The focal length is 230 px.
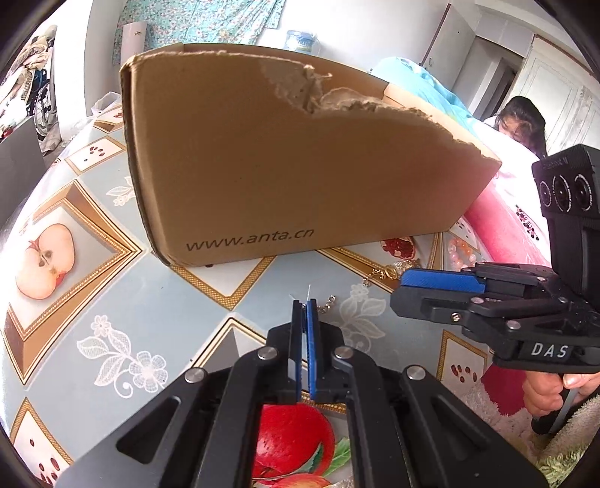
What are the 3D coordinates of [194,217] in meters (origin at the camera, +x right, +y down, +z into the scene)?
(-0.050, -0.017, 0.100)

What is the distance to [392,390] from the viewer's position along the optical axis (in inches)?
2.54

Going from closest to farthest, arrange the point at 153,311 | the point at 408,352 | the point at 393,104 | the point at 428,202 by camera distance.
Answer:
the point at 153,311, the point at 408,352, the point at 428,202, the point at 393,104

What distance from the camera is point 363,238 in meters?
0.18

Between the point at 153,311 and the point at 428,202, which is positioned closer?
the point at 153,311

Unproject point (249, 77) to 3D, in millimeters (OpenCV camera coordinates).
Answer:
(-16, -56, 57)

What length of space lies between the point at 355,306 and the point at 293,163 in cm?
9.9

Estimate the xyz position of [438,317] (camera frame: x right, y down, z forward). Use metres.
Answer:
(0.074, 0.034, 0.104)

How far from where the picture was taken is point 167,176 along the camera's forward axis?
7.7 cm

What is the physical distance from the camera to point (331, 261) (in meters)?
0.17

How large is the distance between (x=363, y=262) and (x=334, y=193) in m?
0.07

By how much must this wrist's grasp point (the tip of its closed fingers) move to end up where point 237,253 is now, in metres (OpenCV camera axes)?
(-0.038, -0.035, 0.005)

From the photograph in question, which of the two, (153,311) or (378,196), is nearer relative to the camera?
(153,311)

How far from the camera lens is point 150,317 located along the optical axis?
0.344ft

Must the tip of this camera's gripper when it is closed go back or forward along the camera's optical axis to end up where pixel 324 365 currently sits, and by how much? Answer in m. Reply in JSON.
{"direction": "back", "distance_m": 0.055}

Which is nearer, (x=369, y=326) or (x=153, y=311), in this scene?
(x=153, y=311)

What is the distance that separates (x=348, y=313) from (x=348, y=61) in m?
2.42

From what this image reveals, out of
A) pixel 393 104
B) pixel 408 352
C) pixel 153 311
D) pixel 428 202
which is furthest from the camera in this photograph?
pixel 393 104

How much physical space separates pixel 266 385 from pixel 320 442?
0.06 metres

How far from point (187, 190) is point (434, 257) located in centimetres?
22.0

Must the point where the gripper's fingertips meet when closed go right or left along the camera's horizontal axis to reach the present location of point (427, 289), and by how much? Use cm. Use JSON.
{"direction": "right", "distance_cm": 7.0}

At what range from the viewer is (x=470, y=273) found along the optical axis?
5.04 inches

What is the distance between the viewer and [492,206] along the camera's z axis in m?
0.30

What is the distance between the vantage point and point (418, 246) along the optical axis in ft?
0.69

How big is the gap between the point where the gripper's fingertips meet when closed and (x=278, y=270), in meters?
0.03

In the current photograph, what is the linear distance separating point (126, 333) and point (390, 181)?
17.6cm

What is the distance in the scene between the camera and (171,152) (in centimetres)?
6.9
